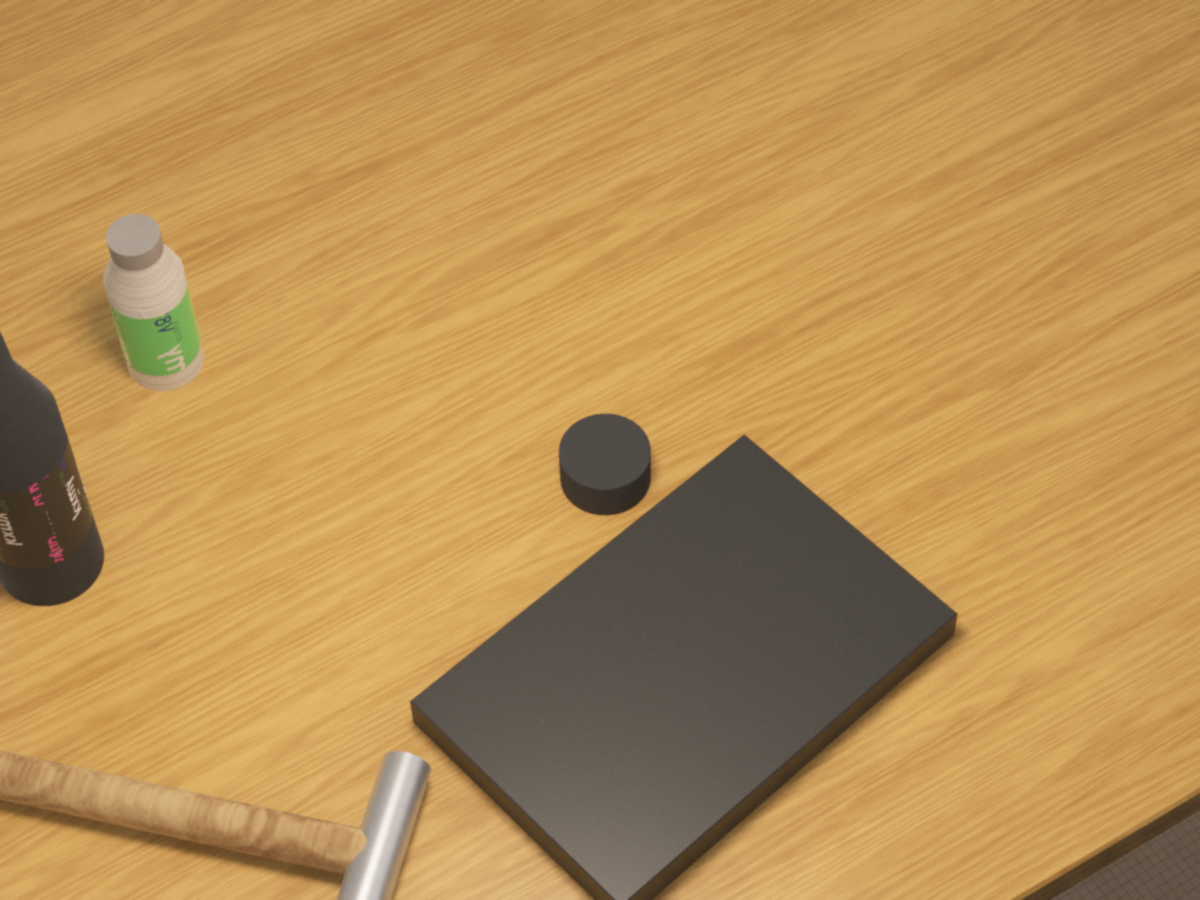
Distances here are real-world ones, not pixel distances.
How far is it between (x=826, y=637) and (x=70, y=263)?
52.6cm

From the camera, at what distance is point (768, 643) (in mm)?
1416

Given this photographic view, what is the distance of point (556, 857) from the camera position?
4.483 ft

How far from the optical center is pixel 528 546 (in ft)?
4.867

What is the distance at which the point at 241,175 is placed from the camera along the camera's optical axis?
64.63 inches

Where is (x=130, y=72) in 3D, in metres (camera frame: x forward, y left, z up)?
(1.692, 0.300, 0.242)

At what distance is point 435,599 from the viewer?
1465 millimetres

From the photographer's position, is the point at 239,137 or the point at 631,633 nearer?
the point at 631,633

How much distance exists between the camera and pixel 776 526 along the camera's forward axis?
145.8 centimetres

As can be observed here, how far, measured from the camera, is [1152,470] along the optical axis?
1.505 m

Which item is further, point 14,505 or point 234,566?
point 234,566

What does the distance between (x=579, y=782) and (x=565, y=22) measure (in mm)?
562

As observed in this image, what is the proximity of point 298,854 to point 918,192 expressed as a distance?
0.572 m

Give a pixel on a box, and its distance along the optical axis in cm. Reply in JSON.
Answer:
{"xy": [682, 674], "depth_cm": 140.7}

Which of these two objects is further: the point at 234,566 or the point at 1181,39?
the point at 1181,39

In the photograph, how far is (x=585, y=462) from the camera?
4.863 ft

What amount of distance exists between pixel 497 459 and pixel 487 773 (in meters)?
0.216

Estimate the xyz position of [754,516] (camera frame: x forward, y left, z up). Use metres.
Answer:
(1.462, -0.085, -0.037)
